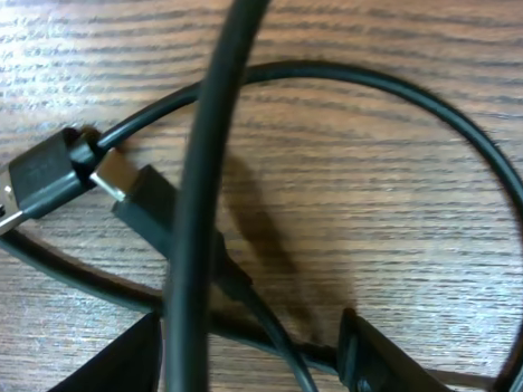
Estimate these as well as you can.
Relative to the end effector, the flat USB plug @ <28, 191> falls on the left.
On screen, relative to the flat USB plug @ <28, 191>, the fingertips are lower.
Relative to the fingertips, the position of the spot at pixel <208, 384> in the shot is lower.
